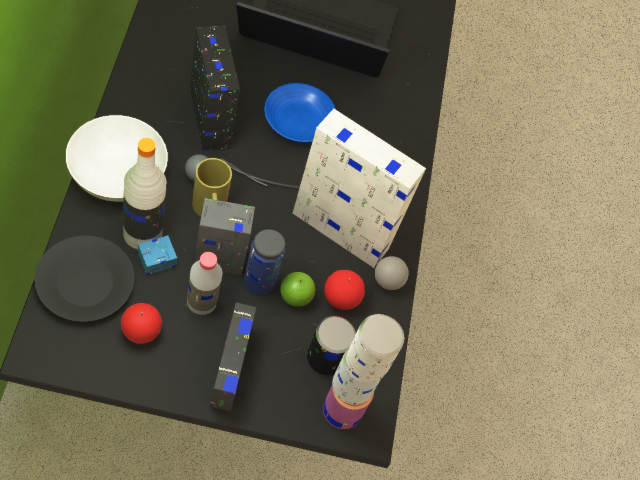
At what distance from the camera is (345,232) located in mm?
2006

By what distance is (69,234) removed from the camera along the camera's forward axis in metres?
1.959

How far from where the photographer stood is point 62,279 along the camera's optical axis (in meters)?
1.904

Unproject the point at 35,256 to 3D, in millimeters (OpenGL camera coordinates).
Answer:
(-723, -42, -2569)

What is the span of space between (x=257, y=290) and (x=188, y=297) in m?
0.135

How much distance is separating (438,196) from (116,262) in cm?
142.5

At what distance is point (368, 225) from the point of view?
1942 mm

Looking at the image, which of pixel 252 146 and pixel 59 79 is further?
pixel 59 79

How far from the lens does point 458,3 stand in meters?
3.562

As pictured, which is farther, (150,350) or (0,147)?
(0,147)

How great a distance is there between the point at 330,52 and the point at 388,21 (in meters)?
0.236

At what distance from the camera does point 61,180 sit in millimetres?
2661

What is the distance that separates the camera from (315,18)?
2.332 metres

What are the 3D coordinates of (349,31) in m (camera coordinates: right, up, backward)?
(0.068, 0.481, -2.330)

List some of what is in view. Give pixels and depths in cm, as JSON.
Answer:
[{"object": "can", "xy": [374, 347], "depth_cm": 158.0}, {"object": "ball", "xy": [391, 273], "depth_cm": 196.7}]

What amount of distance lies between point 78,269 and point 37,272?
0.077 m

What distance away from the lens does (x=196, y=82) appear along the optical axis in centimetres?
208.6

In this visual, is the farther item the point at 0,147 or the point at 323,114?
the point at 323,114
